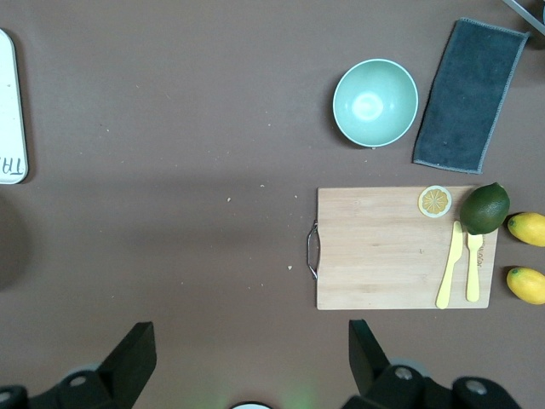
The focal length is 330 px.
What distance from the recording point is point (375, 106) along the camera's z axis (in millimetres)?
553

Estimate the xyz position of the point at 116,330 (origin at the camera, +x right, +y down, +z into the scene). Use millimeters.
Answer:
(-322, 253, 666)

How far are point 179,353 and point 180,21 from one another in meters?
0.62

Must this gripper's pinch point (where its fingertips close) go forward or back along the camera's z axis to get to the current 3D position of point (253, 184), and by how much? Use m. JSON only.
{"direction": "forward", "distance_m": 0.433}

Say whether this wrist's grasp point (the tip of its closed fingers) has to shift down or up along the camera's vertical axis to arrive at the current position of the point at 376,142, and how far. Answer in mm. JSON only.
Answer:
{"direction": "up", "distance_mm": 163}

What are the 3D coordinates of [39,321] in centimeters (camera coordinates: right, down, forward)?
(-48.0, 23.7, 66.7)

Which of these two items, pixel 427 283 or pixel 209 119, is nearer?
pixel 209 119

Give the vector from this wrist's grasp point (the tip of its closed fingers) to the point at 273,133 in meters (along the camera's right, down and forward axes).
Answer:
(0.010, -0.187, 0.414)

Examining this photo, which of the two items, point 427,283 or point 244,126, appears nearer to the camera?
point 244,126

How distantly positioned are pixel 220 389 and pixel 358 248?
1.370 ft

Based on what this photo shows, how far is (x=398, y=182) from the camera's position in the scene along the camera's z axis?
1.935 ft

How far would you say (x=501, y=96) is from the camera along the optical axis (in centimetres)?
55.3

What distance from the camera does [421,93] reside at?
55.8 cm

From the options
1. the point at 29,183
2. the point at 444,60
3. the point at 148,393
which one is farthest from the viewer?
the point at 148,393

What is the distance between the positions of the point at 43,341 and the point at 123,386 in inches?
28.91

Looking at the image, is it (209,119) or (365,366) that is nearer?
(365,366)

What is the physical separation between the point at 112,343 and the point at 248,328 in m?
0.28

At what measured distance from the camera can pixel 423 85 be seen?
1.822 feet

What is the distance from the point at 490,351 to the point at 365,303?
10.94 inches

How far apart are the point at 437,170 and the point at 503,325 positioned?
342 mm

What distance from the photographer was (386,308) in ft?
2.06

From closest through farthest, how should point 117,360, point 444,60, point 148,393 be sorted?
1. point 117,360
2. point 444,60
3. point 148,393

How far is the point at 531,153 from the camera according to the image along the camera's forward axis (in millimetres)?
574

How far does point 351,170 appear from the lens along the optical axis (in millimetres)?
588

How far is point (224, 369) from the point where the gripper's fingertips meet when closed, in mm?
593

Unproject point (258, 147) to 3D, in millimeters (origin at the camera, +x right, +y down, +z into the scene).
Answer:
(-28, -102, 583)

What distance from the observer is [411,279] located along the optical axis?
2.019ft
